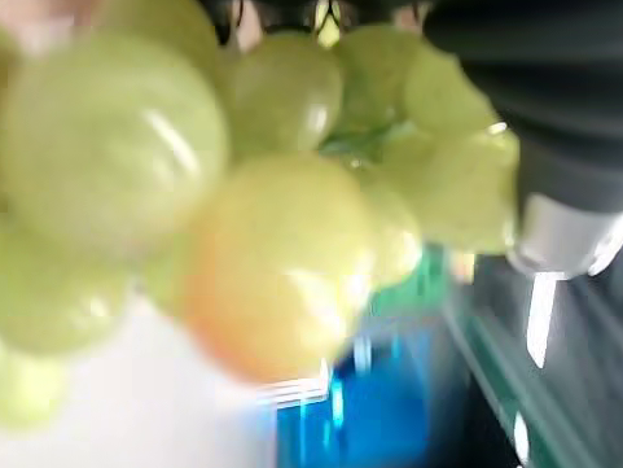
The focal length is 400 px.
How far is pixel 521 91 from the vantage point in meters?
0.058

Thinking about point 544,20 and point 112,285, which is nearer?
point 544,20

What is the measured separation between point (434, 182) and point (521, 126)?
0.98 inches

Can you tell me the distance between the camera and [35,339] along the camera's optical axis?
6.4 centimetres

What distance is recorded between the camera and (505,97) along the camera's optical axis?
6.0cm

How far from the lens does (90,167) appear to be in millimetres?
53

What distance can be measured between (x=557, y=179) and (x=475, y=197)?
0.018 meters

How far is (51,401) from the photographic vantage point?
80 mm

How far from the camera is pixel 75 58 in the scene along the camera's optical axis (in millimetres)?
54

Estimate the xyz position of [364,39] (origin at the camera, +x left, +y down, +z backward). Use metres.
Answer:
(-0.013, -0.046, -0.097)

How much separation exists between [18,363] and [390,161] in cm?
8.0

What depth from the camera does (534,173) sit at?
0.072m

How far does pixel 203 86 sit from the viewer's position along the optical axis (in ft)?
0.196

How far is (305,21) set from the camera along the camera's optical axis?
0.126 m

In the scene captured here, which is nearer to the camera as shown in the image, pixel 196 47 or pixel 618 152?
pixel 618 152

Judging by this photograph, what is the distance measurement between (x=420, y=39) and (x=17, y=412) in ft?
0.351

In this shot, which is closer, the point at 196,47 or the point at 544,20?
the point at 544,20

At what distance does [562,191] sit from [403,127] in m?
0.041

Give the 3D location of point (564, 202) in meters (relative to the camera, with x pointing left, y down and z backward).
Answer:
(-0.048, -0.006, -0.073)

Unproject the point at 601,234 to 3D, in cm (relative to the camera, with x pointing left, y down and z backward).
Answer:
(-5.8, 0.0, -7.7)
